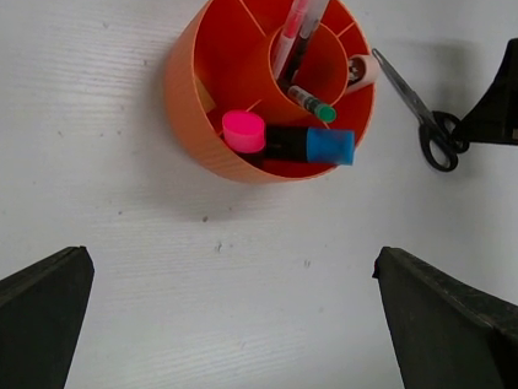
Quick one: is the scissors leftward of the tool tip?

No.

With respect to the gripper, is the organiser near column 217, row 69 located on the left or on the right?

Left.

Along the tool's pointing axis, how far past the tip is the scissors?

About 31.0 centimeters.

